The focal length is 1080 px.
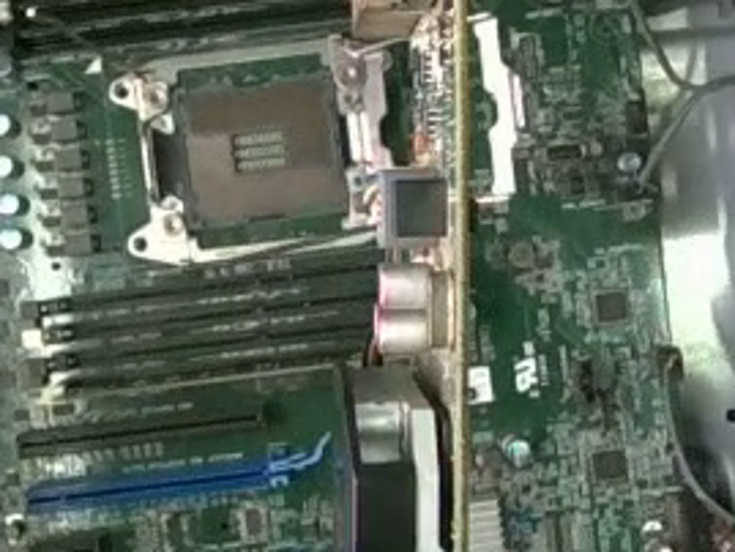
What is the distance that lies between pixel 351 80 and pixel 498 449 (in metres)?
0.145

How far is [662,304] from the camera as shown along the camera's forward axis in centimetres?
40.1

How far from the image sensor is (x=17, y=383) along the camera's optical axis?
390 millimetres

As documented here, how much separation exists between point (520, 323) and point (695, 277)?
73mm

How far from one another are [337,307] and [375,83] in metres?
0.082

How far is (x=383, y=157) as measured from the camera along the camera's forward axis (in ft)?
1.254

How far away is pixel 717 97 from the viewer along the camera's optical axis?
0.411m

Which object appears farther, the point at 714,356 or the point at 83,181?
the point at 714,356

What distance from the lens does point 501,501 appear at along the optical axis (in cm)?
39.8

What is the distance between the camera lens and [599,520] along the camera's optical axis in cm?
40.1

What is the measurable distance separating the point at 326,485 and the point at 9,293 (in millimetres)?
136

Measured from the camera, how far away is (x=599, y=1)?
400 mm

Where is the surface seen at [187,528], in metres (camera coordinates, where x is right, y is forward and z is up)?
(-0.067, 0.394, -0.093)

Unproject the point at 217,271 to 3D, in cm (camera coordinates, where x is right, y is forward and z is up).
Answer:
(-5.5, 39.3, 0.1)

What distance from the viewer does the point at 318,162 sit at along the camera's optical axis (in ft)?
1.289

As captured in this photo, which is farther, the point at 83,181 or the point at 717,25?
the point at 717,25

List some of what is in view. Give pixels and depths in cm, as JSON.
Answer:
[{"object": "gpu", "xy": [394, 526], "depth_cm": 13.6}, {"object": "CPU socket", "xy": [203, 157], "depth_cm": 39.1}]

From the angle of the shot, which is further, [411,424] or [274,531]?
[274,531]
